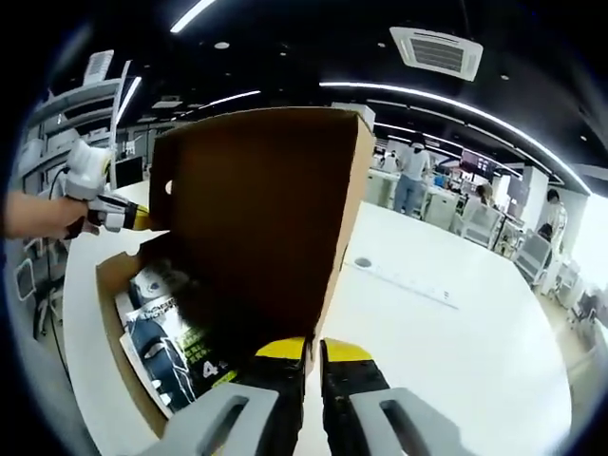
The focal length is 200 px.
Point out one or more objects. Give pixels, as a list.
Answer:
- raised lid [256,218]

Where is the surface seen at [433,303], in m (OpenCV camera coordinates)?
(0.242, 0.117, 0.341)

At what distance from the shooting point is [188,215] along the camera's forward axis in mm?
237

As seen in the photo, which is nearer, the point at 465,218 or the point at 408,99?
the point at 465,218

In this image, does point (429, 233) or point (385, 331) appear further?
point (429, 233)

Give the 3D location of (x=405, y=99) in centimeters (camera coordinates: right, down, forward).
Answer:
(222.9, -355.4, 354.3)

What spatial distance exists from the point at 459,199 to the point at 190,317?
344.2cm

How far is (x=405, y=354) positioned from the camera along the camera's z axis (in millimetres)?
234

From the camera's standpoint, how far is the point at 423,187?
238.9cm

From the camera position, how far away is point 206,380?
11.9cm

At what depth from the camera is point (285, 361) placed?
7.8cm

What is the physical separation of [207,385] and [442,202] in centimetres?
317.4

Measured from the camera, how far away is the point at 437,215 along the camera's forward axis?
256.6 cm

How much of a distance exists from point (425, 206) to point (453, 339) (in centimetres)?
291.8

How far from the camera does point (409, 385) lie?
0.620 feet

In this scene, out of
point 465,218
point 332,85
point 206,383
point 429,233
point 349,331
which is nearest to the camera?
point 206,383

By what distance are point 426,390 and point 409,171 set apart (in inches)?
104.66

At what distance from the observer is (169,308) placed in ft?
0.563
